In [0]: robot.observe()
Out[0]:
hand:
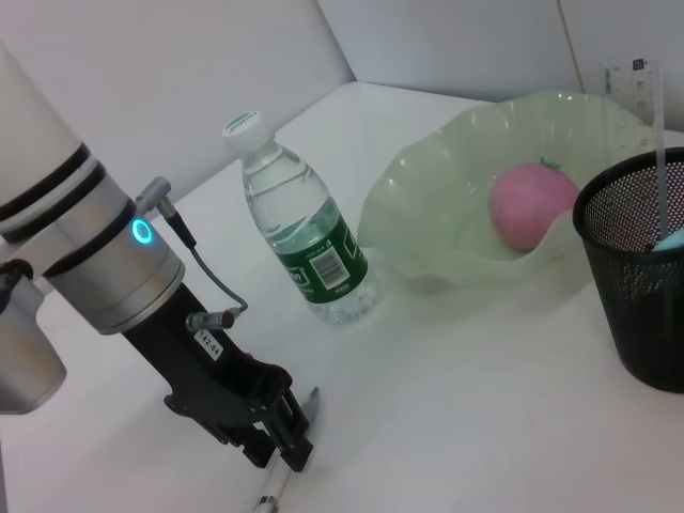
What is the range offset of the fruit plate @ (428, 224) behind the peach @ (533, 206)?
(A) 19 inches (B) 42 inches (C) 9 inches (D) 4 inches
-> D
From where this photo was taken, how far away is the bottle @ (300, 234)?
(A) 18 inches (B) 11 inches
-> A
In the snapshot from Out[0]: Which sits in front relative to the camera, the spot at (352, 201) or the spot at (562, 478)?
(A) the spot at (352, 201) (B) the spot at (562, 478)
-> B
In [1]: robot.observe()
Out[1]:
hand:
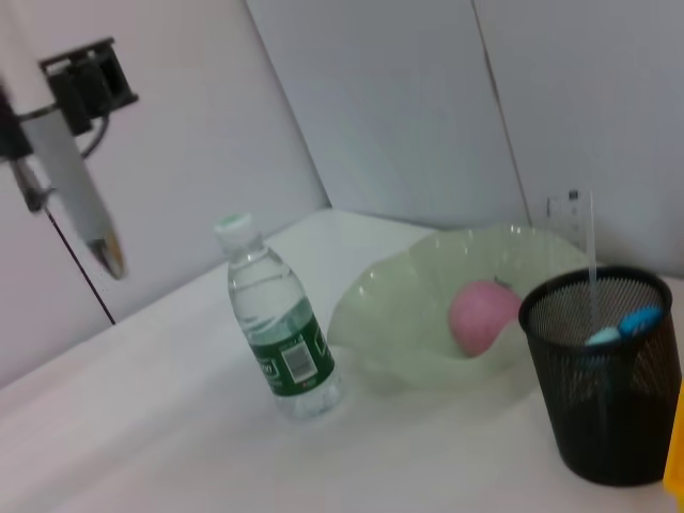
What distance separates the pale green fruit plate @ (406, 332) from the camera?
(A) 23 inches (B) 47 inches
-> A
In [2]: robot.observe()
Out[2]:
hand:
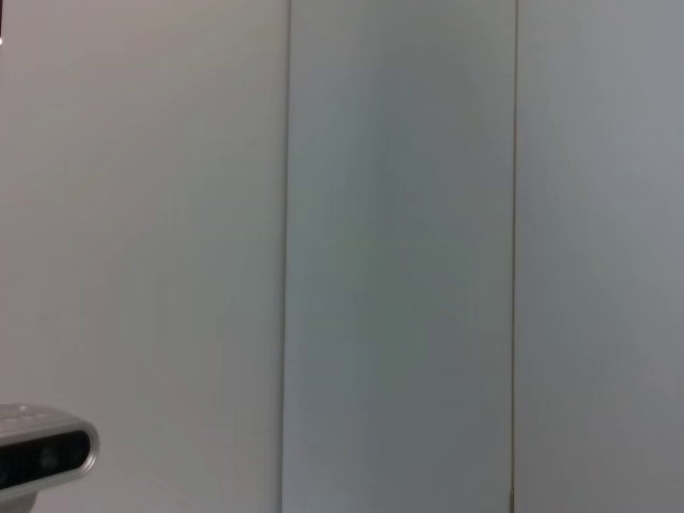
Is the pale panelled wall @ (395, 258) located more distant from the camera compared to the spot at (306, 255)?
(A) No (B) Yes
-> A
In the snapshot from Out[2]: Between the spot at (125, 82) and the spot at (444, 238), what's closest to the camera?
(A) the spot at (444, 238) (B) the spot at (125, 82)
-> A
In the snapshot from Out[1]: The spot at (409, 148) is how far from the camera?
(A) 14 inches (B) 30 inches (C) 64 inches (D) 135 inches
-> B
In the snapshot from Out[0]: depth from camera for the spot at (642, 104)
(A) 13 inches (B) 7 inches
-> A
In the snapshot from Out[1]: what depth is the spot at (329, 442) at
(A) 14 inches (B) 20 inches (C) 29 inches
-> B
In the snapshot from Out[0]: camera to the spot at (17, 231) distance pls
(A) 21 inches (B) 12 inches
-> B
